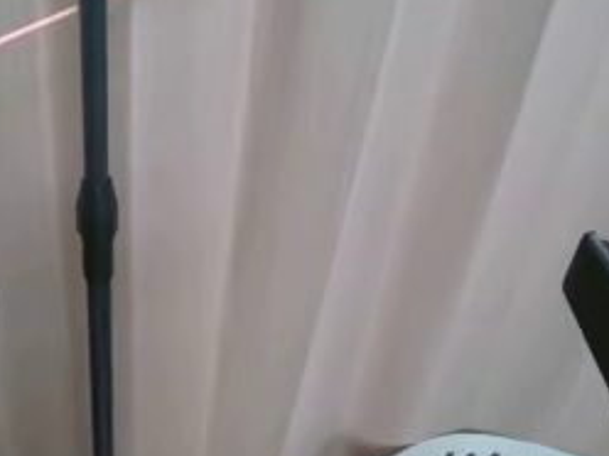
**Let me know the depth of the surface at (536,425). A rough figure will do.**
47 inches

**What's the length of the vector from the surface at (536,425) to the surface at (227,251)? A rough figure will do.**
21 inches

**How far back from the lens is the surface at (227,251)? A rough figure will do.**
40 inches

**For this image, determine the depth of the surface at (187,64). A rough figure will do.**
32 inches

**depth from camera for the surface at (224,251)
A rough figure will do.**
40 inches

